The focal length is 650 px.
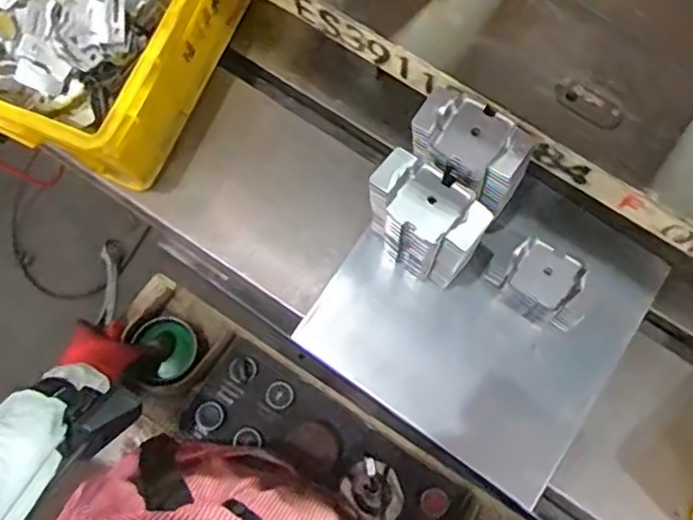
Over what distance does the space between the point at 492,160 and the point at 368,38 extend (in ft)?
0.512

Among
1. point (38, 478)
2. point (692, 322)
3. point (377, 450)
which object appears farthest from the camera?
point (377, 450)

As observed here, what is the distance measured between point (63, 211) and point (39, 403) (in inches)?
49.50

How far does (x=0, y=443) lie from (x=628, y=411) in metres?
0.529

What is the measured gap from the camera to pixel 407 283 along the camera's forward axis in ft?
2.074

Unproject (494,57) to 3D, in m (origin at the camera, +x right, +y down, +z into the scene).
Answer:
(0.121, -0.166, 0.533)

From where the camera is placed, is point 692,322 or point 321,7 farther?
point 692,322

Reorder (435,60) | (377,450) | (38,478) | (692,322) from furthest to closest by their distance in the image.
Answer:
(377,450)
(692,322)
(435,60)
(38,478)

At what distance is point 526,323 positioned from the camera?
62.1cm

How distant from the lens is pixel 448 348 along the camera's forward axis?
0.623m

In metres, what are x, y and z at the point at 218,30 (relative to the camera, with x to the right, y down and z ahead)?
(-0.130, -0.233, 0.659)

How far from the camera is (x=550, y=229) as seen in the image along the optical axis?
0.637 meters

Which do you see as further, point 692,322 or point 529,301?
point 692,322

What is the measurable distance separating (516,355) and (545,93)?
0.791ft

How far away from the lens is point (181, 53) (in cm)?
61.0

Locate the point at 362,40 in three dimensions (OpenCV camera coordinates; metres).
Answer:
(0.013, -0.189, 0.561)

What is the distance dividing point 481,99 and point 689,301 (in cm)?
31.1

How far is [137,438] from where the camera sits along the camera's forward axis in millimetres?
721

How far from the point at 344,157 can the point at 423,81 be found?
12.6cm

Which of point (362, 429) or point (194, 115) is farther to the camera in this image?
point (362, 429)

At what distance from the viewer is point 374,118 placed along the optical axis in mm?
677

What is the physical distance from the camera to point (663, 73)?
1.693 feet

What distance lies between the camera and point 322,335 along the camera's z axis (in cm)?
61.5
